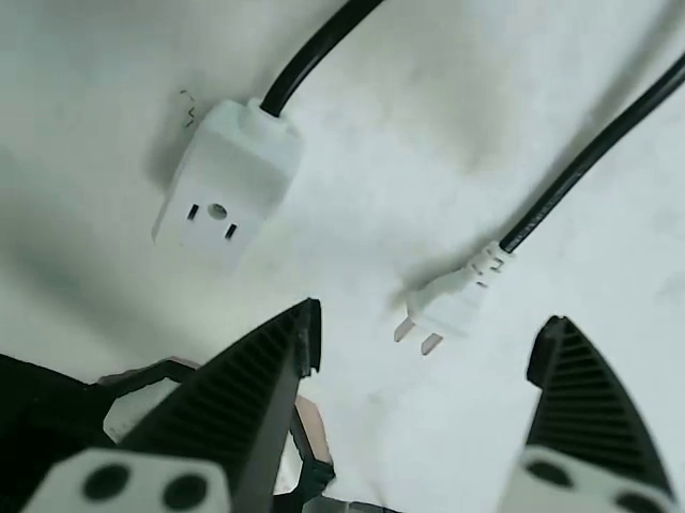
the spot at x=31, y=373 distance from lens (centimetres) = 25
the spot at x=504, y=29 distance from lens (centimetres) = 11
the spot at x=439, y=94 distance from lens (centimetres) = 12
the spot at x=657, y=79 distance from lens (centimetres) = 11
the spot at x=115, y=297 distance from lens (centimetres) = 20
